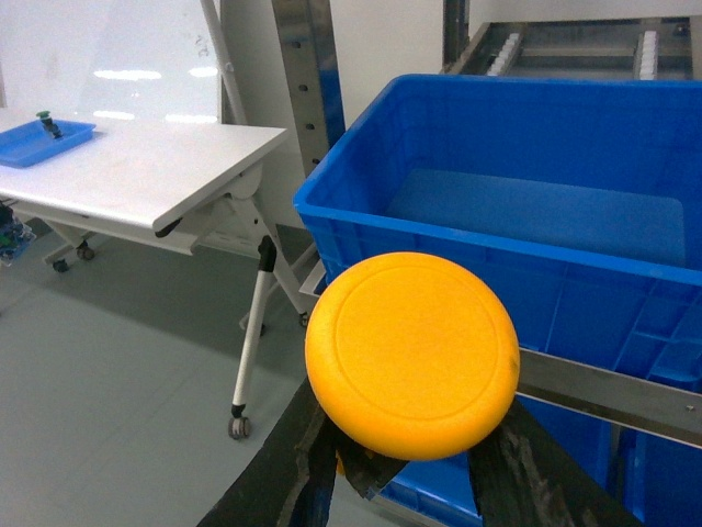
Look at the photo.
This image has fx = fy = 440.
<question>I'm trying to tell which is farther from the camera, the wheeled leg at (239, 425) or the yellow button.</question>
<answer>the wheeled leg</answer>
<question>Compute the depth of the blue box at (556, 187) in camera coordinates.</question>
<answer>about 0.66 meters</answer>
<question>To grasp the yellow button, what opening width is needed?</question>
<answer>about 0.04 meters</answer>
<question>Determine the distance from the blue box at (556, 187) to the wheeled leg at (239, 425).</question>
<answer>about 1.01 meters</answer>
